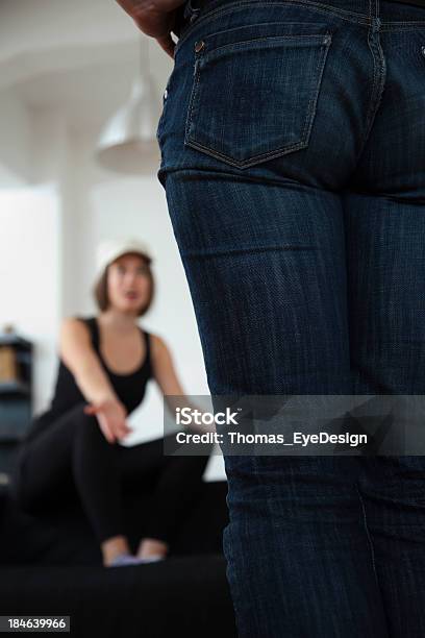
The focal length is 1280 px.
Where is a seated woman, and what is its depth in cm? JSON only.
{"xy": [101, 416], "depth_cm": 339.7}
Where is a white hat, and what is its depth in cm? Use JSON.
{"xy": [118, 251], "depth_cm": 453.4}
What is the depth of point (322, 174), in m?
1.895
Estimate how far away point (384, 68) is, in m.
1.902
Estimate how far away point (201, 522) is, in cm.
353.0
